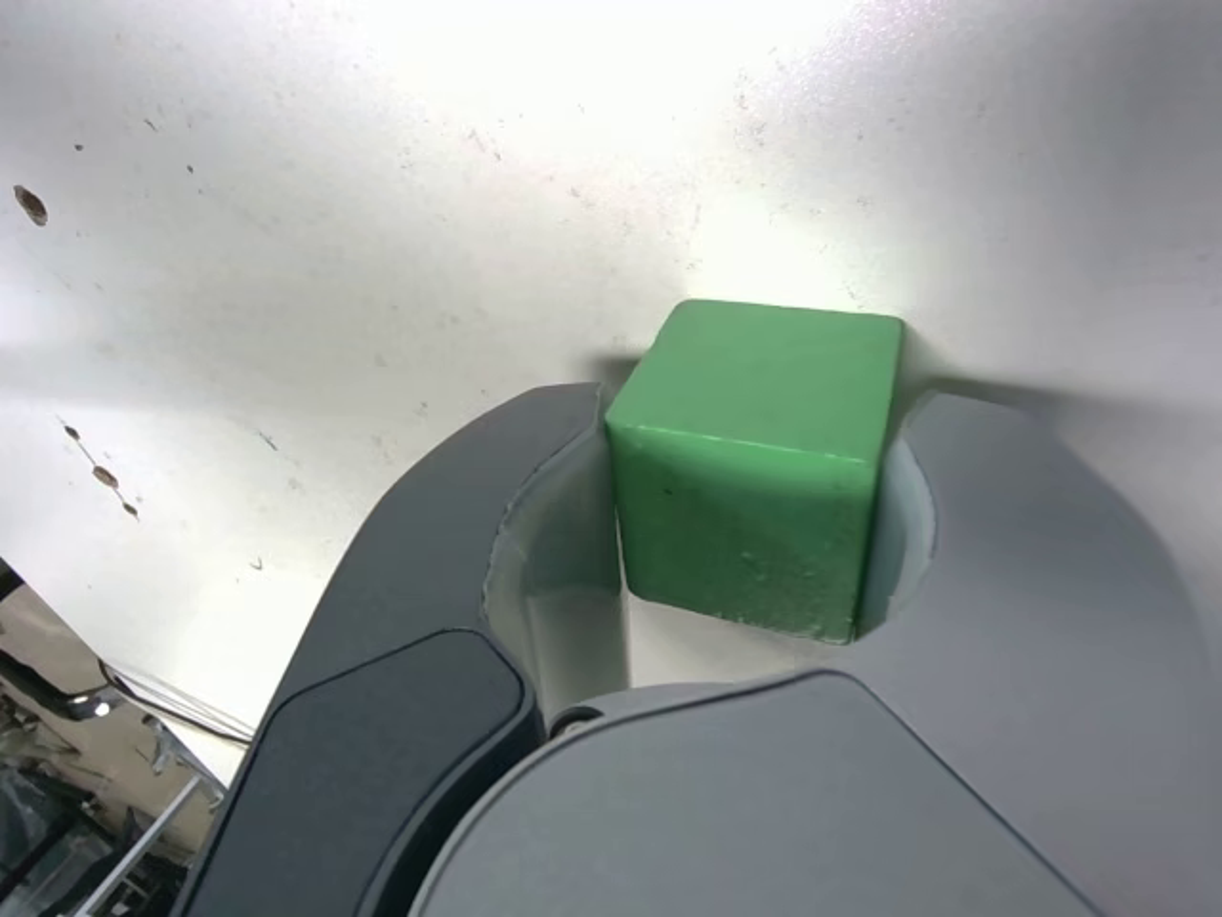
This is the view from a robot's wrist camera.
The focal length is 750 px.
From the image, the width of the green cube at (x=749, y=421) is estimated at 1.4 inches.
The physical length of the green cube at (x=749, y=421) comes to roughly 2.1 inches.
